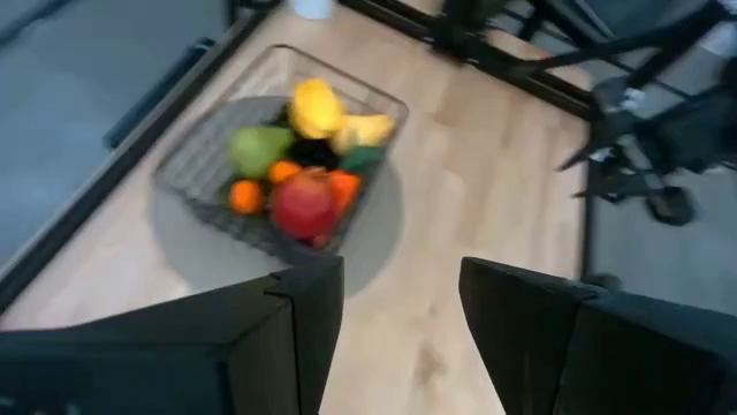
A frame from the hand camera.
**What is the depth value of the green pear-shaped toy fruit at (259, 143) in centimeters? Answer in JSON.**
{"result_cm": 50.5}

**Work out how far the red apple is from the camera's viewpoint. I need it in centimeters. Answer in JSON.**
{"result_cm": 44.7}

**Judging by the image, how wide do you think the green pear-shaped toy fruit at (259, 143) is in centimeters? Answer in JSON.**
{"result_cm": 7.5}

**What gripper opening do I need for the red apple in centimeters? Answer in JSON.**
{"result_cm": 7.7}

